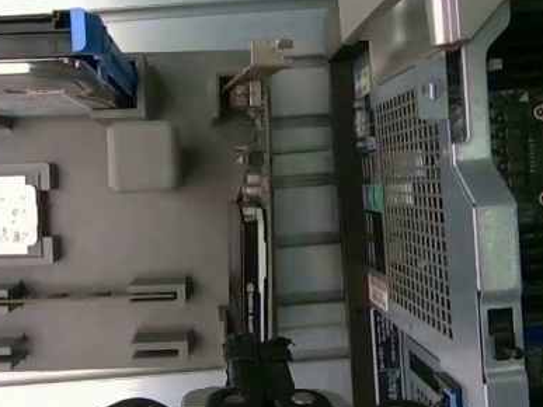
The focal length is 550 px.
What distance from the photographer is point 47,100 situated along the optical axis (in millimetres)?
276

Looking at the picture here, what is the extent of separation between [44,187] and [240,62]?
0.151 m

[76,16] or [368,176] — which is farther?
[368,176]

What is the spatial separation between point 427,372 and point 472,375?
0.112 m

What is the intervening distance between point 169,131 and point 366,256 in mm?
184

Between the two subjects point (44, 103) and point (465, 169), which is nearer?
point (465, 169)

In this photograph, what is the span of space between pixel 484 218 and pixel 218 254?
0.640ft

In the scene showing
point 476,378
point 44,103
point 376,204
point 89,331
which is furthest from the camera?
point 89,331

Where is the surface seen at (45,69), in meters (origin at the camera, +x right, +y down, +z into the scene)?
(-0.091, -0.054, 0.215)

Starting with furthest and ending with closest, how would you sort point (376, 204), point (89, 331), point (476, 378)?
point (89, 331) → point (376, 204) → point (476, 378)

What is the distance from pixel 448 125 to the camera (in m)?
0.226

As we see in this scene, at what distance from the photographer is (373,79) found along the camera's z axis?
1.042 ft

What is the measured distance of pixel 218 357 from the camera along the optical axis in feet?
1.206

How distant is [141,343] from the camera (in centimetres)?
34.4

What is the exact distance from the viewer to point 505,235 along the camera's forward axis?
213 mm

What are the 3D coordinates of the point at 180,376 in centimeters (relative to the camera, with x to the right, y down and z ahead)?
(-6.2, 11.8, 37.3)

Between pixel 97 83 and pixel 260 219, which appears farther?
pixel 260 219

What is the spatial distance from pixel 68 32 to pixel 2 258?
0.190 meters

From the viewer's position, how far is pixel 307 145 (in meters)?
0.375

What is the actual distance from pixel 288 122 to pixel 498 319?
7.89 inches

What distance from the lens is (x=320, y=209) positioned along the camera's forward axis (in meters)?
0.377

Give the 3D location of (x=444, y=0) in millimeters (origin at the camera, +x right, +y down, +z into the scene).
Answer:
(66, -78, 215)

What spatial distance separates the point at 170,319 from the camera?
14.34 inches
